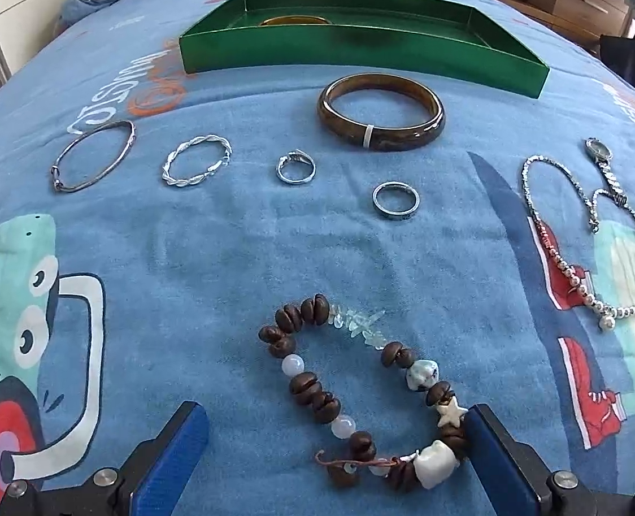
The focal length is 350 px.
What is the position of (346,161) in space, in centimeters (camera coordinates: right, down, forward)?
(1.4, -4.9, 17.1)

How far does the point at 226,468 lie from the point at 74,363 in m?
0.084

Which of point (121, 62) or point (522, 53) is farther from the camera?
point (121, 62)

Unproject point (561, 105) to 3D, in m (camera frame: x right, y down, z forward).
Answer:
(0.218, -0.151, 0.240)

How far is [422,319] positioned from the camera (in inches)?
4.90

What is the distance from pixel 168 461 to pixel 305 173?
13.7cm

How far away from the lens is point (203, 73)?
0.245 meters

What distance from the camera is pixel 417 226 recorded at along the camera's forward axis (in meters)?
0.147

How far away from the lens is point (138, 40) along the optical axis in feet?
1.179

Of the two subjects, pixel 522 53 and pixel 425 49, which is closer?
pixel 425 49

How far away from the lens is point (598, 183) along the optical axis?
0.575 feet

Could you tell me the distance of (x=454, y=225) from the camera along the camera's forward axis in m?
0.147

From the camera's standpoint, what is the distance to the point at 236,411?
110 mm

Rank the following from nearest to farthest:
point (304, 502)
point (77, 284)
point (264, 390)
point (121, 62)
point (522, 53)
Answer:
point (304, 502), point (264, 390), point (77, 284), point (522, 53), point (121, 62)

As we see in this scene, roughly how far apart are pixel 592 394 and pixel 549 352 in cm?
2.9

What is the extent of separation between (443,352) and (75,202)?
8.30 inches

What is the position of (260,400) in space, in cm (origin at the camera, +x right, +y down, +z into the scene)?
(-2.0, 4.9, 11.2)

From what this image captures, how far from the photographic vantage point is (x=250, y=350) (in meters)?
0.122

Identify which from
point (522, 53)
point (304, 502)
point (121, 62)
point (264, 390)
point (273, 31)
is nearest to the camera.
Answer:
point (304, 502)

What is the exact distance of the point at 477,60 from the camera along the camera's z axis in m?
0.224

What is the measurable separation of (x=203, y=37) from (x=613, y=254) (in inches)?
12.35

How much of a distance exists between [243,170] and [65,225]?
11.0 cm

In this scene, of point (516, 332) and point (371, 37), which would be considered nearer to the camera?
point (516, 332)
